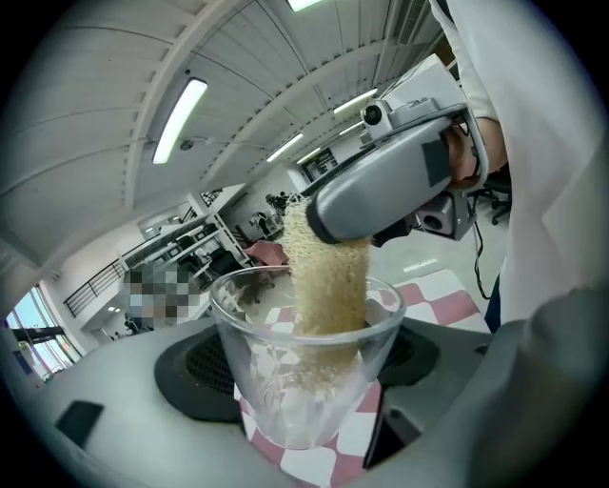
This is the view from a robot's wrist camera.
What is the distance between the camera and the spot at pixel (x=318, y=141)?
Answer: 5.13 meters
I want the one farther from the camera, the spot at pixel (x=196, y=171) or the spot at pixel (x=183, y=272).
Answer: the spot at pixel (x=196, y=171)
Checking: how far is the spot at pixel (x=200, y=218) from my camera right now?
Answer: 2.45 meters
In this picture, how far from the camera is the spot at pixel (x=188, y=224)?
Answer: 2.22 meters
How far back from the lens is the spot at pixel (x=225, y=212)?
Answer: 5.28 meters
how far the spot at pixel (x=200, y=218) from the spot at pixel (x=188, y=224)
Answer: 0.28 meters
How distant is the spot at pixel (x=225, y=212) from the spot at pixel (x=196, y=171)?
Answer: 2.90 meters
